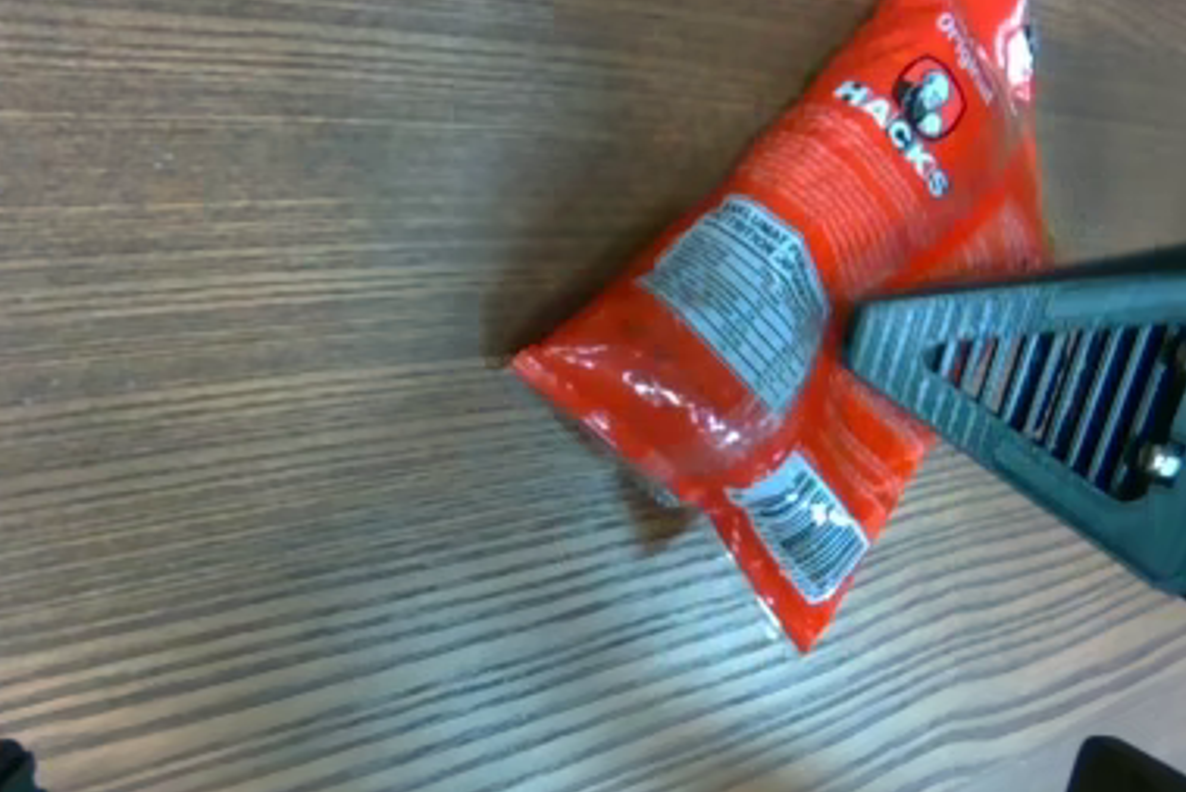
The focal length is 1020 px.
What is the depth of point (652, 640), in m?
0.271
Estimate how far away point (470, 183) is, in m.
0.206
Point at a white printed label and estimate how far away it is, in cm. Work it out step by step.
Position in the image: (736, 286)
Endpoints: (690, 230), (815, 353)
Size in the image = √((815 − 690)² + (353 − 230)²) = 175 px
True size ≈ 3.9 cm
Distance = focal length × true size / size in the image = 1020 × 3.9 / 175 = 22.7 cm
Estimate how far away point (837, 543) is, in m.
0.253
